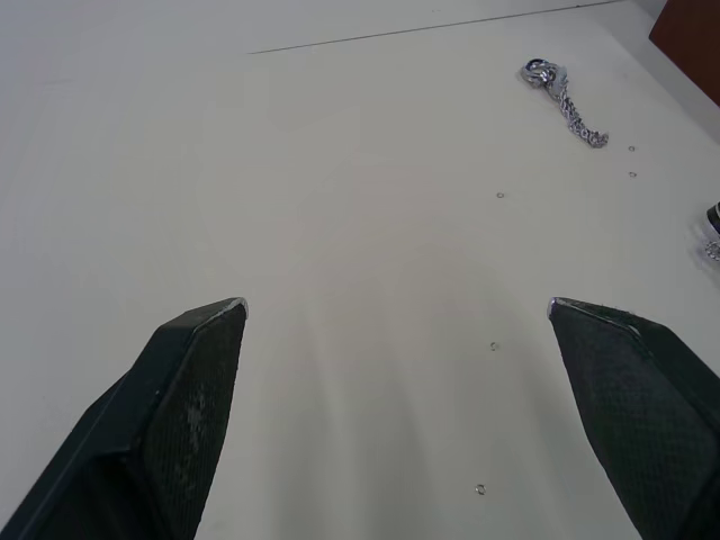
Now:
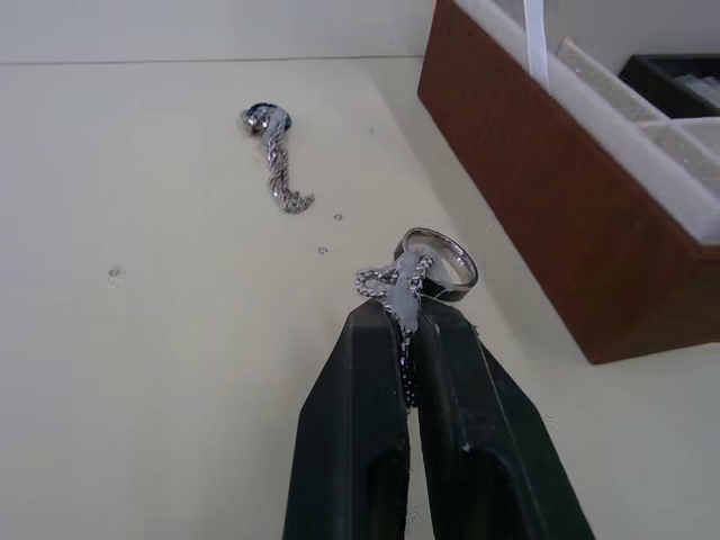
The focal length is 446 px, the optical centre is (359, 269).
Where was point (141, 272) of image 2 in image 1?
[516, 195]
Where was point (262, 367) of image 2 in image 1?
[634, 252]
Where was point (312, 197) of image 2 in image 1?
[607, 134]
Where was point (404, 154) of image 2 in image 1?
[661, 94]
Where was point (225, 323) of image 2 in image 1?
[594, 226]
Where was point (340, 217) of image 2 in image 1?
[633, 149]
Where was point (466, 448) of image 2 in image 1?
on the gripper
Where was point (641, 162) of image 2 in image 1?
out of view
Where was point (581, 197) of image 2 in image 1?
out of view
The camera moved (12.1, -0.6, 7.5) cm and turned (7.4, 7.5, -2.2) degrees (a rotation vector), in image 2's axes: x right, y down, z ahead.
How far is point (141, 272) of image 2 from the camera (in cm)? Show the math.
Match in image 1: (516, 195)
Lens distortion: small
With the camera's turn undone = (516, 195) rotated by (-7.4, -7.5, 2.2) degrees = (453, 260)
Shift in x = 453 - 141 = 312 px
Pixels from centre = 453 - 359 = 94 px
Depth = (focal length * move right - pixels from centre * move ahead) / shift = (446 * 12.1 - 94 * 7.5) / 312 = (5396.6 - 705) / 312 = 4691.6 / 312 = 15.0 cm
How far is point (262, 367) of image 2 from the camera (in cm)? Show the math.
Match in image 1: (634, 252)
Lens distortion: small
With the camera's turn undone = (634, 252) rotated by (-7.4, -7.5, 2.2) degrees = (559, 318)
Shift in x = 559 - 262 = 297 px
Pixels from centre = 559 - 359 = 200 px
Depth = (focal length * move right - pixels from centre * move ahead) / shift = (446 * 12.1 - 200 * 7.5) / 297 = (5396.6 - 1500) / 297 = 3896.6 / 297 = 13.1 cm
